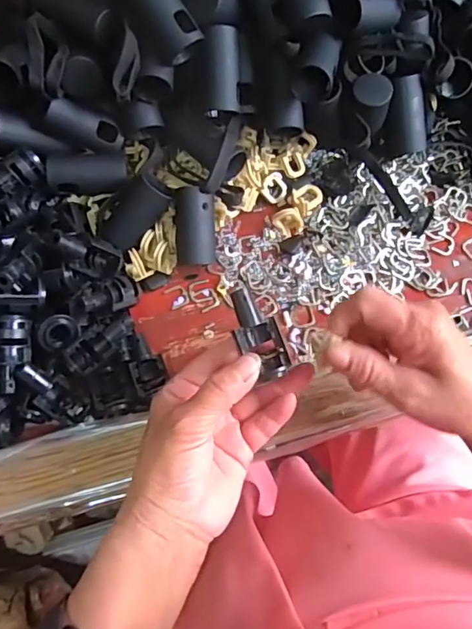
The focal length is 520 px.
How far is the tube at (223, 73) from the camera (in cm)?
39.9
